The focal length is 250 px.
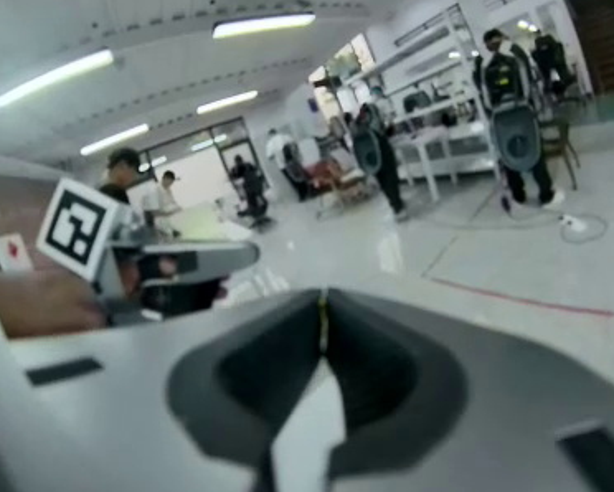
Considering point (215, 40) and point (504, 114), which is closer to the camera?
point (504, 114)

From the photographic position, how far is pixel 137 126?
354.1cm

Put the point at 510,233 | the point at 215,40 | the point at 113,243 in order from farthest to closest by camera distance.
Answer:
1. the point at 215,40
2. the point at 510,233
3. the point at 113,243

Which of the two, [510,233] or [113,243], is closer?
[113,243]

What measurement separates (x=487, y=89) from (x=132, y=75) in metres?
4.00

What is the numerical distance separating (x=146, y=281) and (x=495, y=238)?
2.07 meters

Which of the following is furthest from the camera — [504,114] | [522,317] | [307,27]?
[307,27]

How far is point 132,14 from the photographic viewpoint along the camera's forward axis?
4.361ft

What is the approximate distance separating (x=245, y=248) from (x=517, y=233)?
2.03m

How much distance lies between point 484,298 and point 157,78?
4.43 meters

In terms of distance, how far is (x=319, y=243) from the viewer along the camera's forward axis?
3.09 m

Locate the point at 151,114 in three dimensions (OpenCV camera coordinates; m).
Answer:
(-2.971, -2.218, 3.719)

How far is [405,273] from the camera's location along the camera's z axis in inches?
72.71

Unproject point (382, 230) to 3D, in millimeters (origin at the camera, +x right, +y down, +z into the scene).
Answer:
(815, -149, 2634)

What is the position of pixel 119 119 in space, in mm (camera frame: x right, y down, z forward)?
(-3165, -1835, 3181)

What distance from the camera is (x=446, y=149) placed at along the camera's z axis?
2.54 meters

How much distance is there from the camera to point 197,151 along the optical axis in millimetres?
4506

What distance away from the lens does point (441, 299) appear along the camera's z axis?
1.45 m

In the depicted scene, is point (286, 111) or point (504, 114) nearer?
point (504, 114)

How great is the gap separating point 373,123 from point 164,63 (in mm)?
2872

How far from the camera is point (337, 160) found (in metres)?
3.83

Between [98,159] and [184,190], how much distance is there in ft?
6.58

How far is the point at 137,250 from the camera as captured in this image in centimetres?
20.3
